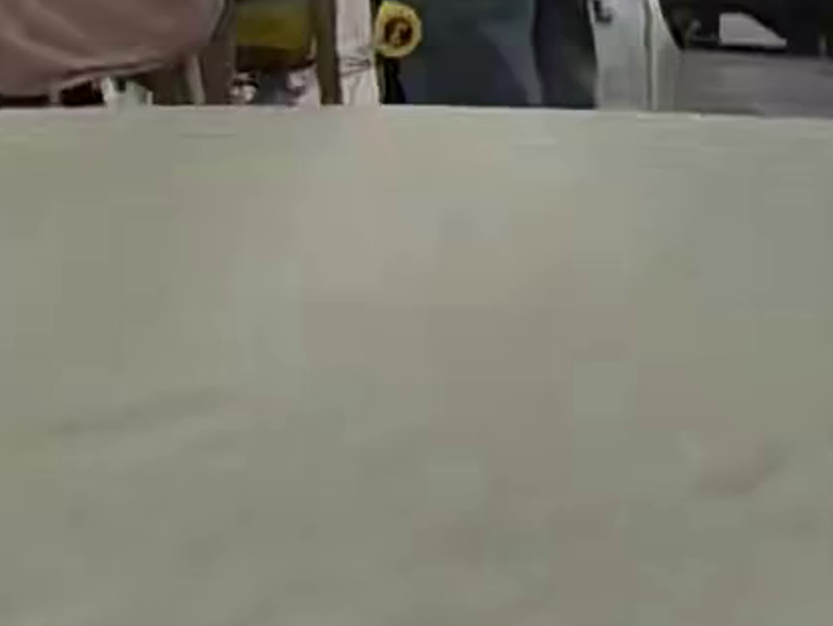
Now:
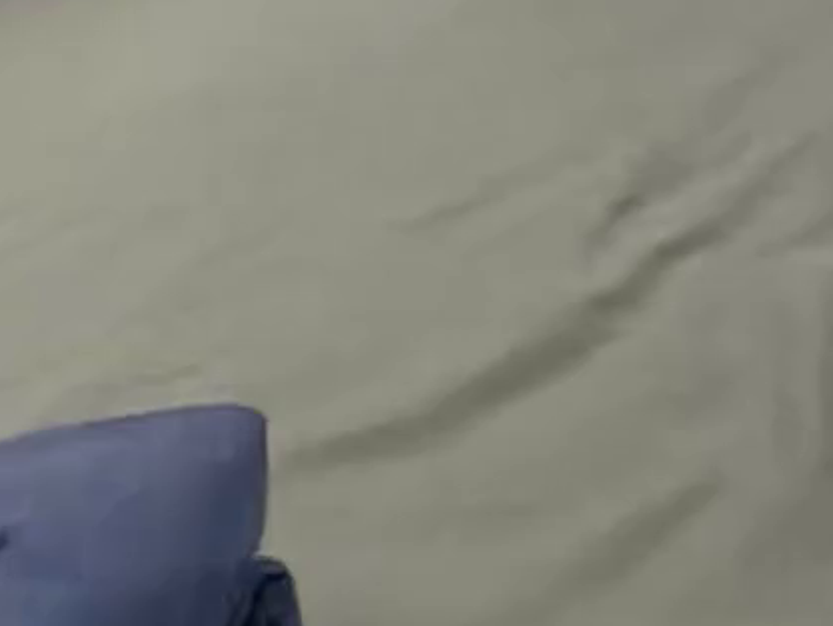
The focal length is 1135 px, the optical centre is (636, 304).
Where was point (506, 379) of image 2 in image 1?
out of view
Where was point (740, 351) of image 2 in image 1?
out of view
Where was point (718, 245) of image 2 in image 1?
out of view
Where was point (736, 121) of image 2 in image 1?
out of view
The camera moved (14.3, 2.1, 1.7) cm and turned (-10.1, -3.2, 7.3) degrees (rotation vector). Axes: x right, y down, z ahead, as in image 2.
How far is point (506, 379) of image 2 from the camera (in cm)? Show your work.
In image 1: out of view, so can't triangulate
Estimated depth ≈ 35.5 cm
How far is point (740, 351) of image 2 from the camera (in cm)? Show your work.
In image 1: out of view, so can't triangulate
Estimated depth ≈ 35.4 cm
